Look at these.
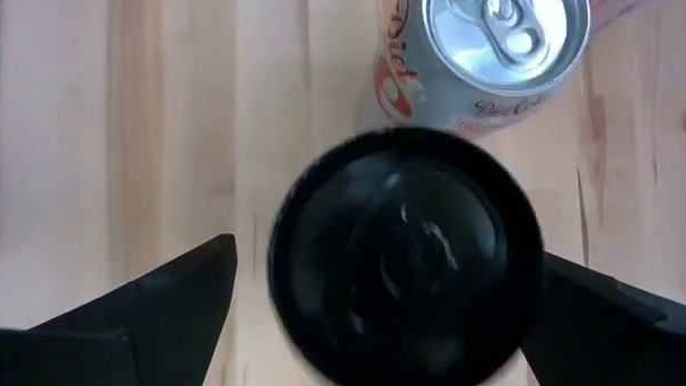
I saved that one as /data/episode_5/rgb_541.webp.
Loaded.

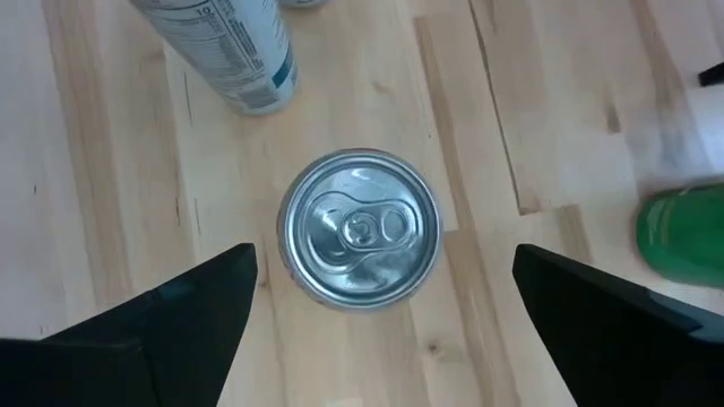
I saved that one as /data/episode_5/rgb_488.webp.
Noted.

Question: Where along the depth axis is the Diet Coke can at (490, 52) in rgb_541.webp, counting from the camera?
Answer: In camera coordinates, the Diet Coke can at (490, 52) in rgb_541.webp has a depth of 11.2 centimetres.

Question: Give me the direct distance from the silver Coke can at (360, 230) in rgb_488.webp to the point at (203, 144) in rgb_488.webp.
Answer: Taking depth into account, the silver Coke can at (360, 230) in rgb_488.webp and the point at (203, 144) in rgb_488.webp are 17.1 centimetres apart.

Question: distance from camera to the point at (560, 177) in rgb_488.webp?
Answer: The point at (560, 177) in rgb_488.webp is at a depth of 25.6 centimetres.

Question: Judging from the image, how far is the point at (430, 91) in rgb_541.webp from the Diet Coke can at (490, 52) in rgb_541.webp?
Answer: Measured in 3D, the distance from the point at (430, 91) in rgb_541.webp to the Diet Coke can at (490, 52) in rgb_541.webp is 2.1 centimetres.

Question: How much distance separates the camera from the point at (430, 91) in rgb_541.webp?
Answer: By my estimate, the point at (430, 91) in rgb_541.webp is 12.1 centimetres from the camera.

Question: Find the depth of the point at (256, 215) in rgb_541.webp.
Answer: Measured from the camera, the point at (256, 215) in rgb_541.webp is 21.9 centimetres away.

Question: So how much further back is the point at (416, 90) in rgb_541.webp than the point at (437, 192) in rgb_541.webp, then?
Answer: The point at (416, 90) in rgb_541.webp is farther from the camera than the point at (437, 192) in rgb_541.webp by 5.2 centimetres.

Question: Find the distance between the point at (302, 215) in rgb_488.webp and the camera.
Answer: Looking through the camera, the point at (302, 215) in rgb_488.webp is about 12.7 centimetres away.

